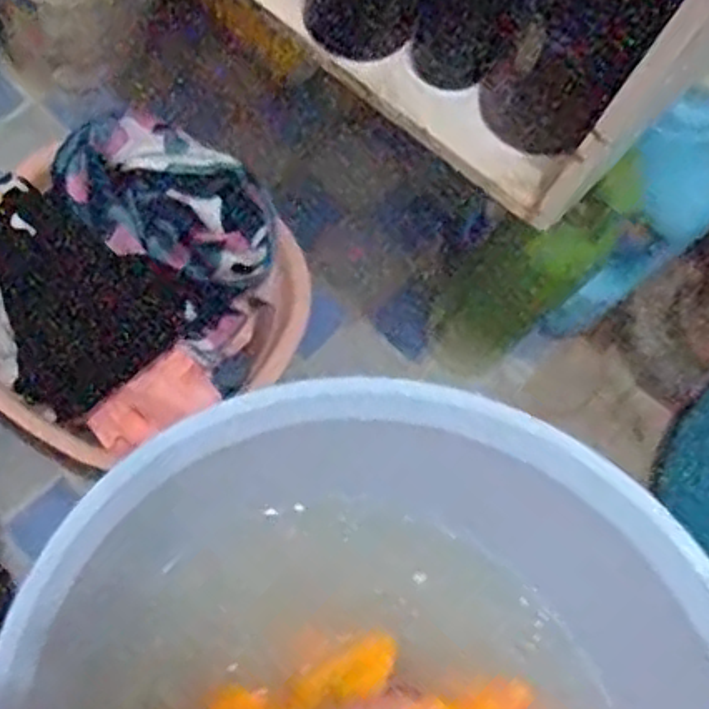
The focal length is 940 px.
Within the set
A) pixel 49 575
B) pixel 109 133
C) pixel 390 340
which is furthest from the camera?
pixel 390 340

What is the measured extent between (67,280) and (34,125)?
0.885ft

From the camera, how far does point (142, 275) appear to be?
0.72 metres

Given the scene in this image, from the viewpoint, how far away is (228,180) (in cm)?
72.0

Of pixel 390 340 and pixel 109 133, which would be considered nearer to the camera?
pixel 109 133

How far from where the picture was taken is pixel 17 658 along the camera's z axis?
42.3 centimetres

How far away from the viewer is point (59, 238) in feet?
2.37

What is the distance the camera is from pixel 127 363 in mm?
718

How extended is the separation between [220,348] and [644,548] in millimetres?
358

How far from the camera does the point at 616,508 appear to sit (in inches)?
21.77

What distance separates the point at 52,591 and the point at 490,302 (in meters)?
0.56

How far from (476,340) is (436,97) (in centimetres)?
34.2

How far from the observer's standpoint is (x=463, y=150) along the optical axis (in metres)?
0.58

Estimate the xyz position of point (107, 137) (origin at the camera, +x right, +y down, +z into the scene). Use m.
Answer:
(-0.190, -0.166, 0.705)

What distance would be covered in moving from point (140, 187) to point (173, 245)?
5.1cm

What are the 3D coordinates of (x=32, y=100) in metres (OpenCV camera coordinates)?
(-0.319, -0.252, 0.904)

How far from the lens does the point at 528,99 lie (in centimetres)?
59.2

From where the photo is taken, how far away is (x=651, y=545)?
0.55 meters

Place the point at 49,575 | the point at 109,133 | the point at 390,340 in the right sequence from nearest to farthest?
1. the point at 49,575
2. the point at 109,133
3. the point at 390,340

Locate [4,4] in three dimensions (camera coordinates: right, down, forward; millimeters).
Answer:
(-325, -326, 847)

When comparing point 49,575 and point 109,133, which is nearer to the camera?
point 49,575

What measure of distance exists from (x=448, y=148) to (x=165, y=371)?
0.909ft
